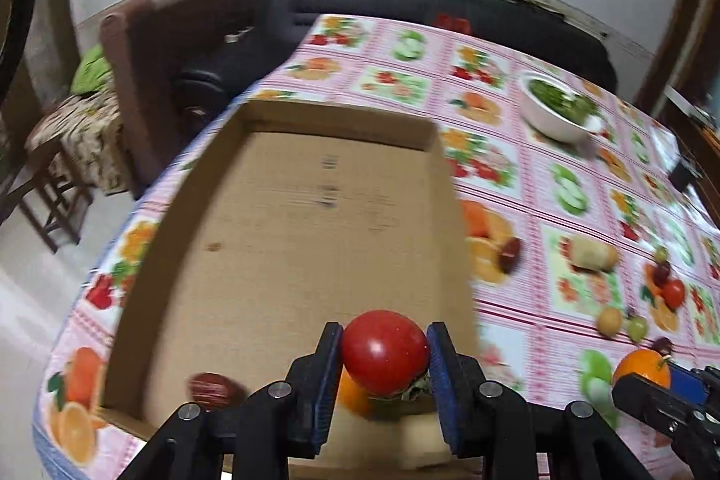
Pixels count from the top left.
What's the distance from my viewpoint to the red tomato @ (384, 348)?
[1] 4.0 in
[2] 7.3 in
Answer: 1
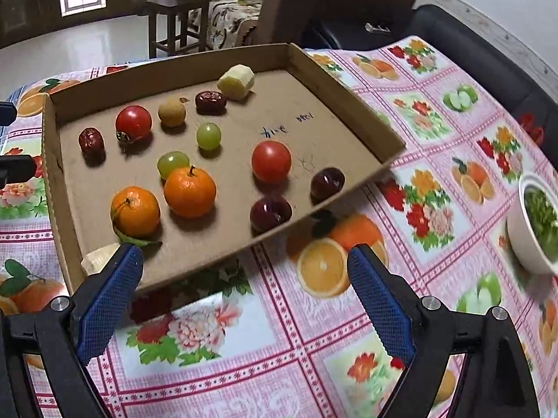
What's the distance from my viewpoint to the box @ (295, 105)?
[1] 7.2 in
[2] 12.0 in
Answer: 2
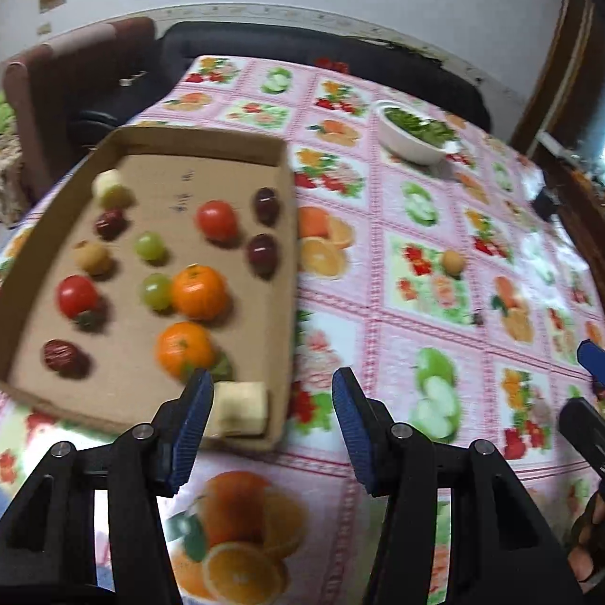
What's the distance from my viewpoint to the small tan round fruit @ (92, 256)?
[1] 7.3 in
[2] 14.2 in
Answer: 1
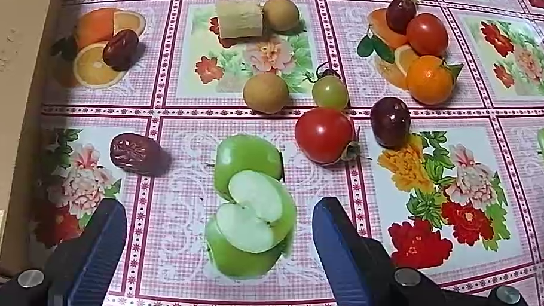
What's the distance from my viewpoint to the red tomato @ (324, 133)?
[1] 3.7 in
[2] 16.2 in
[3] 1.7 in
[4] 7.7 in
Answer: 4
